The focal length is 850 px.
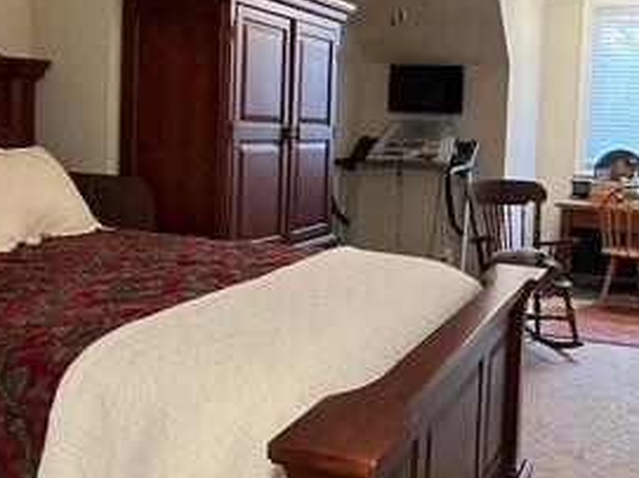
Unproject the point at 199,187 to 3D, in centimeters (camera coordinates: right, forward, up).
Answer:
(-52, 367, 23)

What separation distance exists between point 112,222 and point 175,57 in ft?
2.50

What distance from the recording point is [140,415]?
1563 mm

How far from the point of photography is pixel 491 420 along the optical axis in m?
2.60

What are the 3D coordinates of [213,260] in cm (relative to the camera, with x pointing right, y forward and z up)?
(-34, 273, -6)

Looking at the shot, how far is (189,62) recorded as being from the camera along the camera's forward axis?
3.62 metres

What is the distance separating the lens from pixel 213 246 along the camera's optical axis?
3.00m

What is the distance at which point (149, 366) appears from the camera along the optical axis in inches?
64.2

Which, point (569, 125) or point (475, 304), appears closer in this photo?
point (475, 304)

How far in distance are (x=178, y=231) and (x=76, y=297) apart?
1.62 meters

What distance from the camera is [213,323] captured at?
1.90 meters

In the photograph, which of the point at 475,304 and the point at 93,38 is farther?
the point at 93,38

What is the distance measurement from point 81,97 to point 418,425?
259cm

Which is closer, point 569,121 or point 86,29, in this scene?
point 86,29

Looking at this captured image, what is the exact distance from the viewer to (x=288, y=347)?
5.66 ft

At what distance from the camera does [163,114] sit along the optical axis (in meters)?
3.70

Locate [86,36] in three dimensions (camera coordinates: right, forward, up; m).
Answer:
(-1.02, 3.70, 0.89)

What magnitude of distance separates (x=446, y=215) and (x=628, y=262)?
1526mm

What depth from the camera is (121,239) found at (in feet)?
10.2

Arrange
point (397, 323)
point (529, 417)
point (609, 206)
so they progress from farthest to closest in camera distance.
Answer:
point (609, 206), point (529, 417), point (397, 323)

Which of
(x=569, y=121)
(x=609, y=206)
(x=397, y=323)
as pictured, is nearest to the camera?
(x=397, y=323)

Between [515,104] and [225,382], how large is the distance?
496 cm

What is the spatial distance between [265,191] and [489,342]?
73.1 inches
